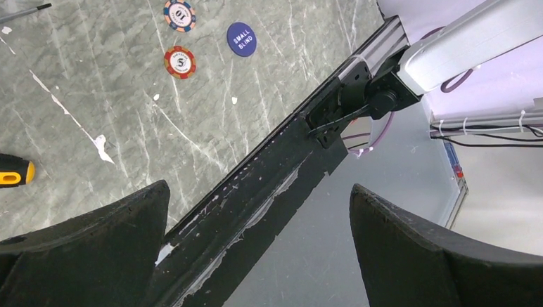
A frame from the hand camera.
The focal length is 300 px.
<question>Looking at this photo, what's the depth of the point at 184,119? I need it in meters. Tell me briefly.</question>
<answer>The depth of the point at 184,119 is 0.38 m.</answer>
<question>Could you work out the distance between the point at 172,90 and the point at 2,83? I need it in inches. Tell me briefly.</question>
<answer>The estimated distance from the point at 2,83 to the point at 172,90 is 6 in.</answer>
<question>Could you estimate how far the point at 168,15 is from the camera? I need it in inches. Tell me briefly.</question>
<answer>The point at 168,15 sits 14 in from the camera.</answer>
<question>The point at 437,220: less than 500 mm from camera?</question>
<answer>No</answer>
